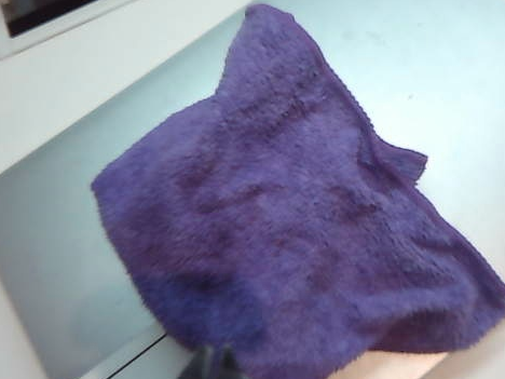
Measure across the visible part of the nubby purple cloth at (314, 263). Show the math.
Real size ≈ 15.3 cm
Edges: (173, 114), (397, 351)
Size in pixels = √((397 - 173)² + (351 - 114)²) = 326 px
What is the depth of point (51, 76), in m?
0.349
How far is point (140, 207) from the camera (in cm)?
21.8
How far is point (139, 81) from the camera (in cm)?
30.8
